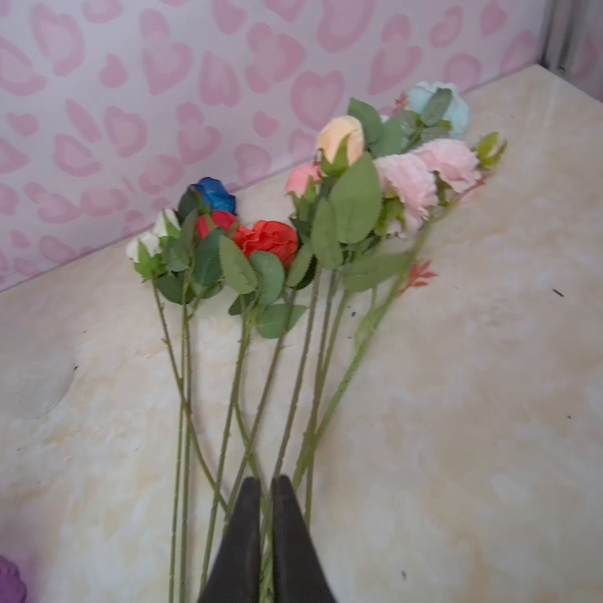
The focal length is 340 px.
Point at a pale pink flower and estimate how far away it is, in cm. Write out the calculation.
Position in the image: (448, 158)
Endpoints: (431, 140), (475, 184)
Span in the image = √((475 - 431)² + (184 - 140)²) = 62 px
True span ≈ 5.4 cm
Depth = focal length · true span / span in the image = 340 · 5.4 / 62 = 29.6 cm
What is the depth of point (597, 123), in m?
0.34
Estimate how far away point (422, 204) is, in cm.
29.7
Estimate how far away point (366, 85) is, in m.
0.45
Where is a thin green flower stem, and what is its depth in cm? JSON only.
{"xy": [311, 444], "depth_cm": 25.1}
